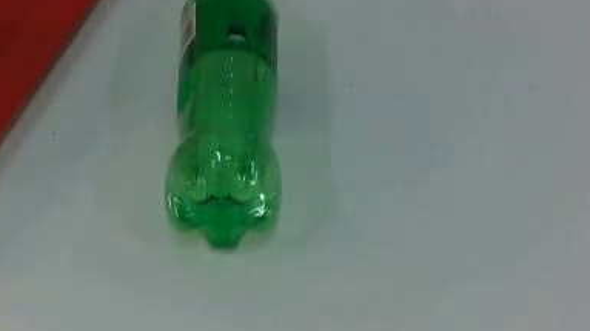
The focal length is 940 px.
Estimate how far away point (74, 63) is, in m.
0.61
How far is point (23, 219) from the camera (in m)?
0.53
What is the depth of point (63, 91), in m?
0.60
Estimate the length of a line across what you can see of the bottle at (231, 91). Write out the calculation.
Physical size ≈ 5.7 cm
Endpoints: (177, 91), (274, 91)
Size in pixels = 274 - 177 = 97 px
